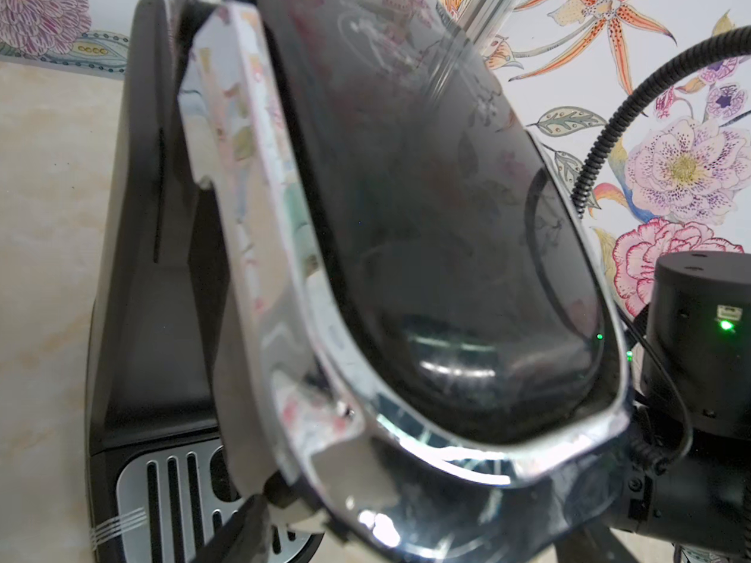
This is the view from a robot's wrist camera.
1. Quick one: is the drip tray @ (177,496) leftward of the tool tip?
Yes
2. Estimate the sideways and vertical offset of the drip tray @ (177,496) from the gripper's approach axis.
Left 0.121 m; down 0.091 m
